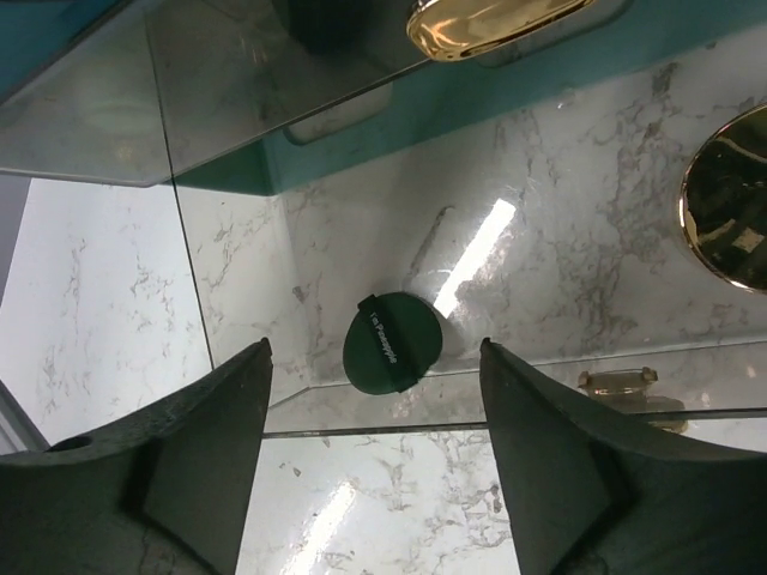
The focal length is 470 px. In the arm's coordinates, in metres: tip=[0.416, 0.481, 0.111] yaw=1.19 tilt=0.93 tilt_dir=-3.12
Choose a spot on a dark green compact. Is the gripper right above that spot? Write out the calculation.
Dark green compact: at (392, 343)
Where the gripper would land: (462, 325)
Gap right in the image ≈ -0.025 m
Gap up in the image ≈ -0.007 m
Image right, in the arm's axes = (cos(yaw), sin(yaw)) = (cos(1.19), sin(1.19)) = (0.372, 0.928)
Image up, in the arm's axes = (-sin(yaw), cos(yaw)) = (-0.928, 0.372)
Move = gap right × image right + gap up × image up = -0.025 × (0.372, 0.928) + (-0.007) × (-0.928, 0.372) = (-0.003, -0.026) m
Target = tip + move = (0.416, 0.481) + (-0.003, -0.026) = (0.413, 0.455) m
Distance to move = √((-0.003)² + (-0.026)²) = 0.026 m
Lined up (within 0.02 m)? 0.026 ≥ 0.02, so no
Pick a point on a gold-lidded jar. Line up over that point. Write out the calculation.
Gold-lidded jar: at (731, 198)
Where the gripper would land: (462, 325)
Gap right in the image ≈ 0.099 m
Gap up in the image ≈ 0.047 m
Image right, in the arm's axes = (cos(yaw), sin(yaw)) = (cos(1.19), sin(1.19)) = (0.372, 0.928)
Image up, in the arm's axes = (-sin(yaw), cos(yaw)) = (-0.928, 0.372)
Move = gap right × image right + gap up × image up = 0.099 × (0.372, 0.928) + 0.047 × (-0.928, 0.372) = (-0.007, 0.109) m
Target = tip + move = (0.416, 0.481) + (-0.007, 0.109) = (0.409, 0.590) m
Distance to move = √((-0.007)² + 0.109²) = 0.109 m
Lined up before moving (within 0.02 m)? 0.109 ≥ 0.02, so no
